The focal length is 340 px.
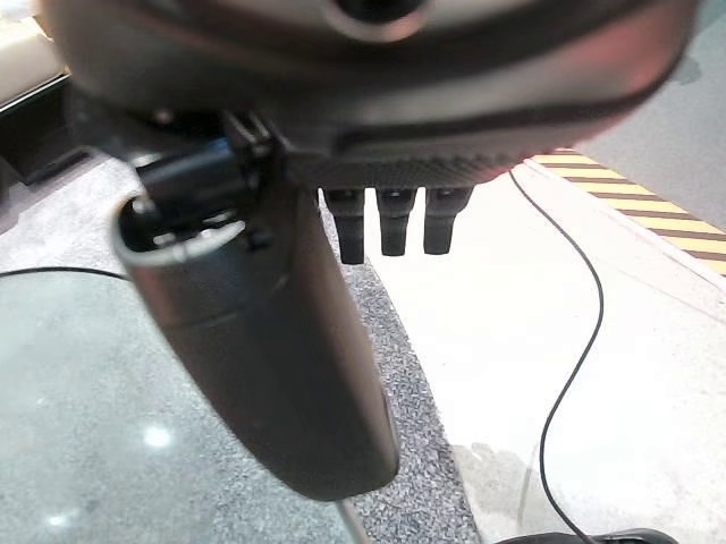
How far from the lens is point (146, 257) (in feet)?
0.17

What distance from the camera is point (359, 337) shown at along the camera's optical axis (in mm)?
76

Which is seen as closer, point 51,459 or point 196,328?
point 196,328

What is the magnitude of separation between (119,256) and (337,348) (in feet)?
0.13

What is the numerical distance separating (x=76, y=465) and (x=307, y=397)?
1.966ft

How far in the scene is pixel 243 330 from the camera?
55 mm

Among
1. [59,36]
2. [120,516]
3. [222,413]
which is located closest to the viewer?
[59,36]

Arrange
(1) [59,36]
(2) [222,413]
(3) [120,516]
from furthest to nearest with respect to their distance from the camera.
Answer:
(3) [120,516], (2) [222,413], (1) [59,36]

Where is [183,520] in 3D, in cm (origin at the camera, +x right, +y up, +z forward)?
(-22.0, -28.8, 41.5)

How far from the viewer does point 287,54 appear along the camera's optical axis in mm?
42

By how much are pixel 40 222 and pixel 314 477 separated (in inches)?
43.05

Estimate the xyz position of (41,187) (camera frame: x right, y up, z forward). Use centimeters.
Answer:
(-86.3, 26.5, 90.2)

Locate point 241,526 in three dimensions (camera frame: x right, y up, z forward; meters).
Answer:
(-0.145, -0.288, 0.406)

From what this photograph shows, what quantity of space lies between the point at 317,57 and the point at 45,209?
44.97 inches

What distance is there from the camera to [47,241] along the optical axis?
2.546ft

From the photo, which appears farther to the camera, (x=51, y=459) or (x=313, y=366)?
(x=51, y=459)

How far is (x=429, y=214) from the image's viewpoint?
12.4 cm

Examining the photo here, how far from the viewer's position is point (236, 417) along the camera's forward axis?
0.06 metres

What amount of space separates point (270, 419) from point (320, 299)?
0.03 m

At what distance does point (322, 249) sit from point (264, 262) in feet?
0.04

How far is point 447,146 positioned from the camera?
0.174ft

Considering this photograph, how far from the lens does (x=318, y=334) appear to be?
62 mm

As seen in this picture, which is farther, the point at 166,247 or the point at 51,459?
the point at 51,459
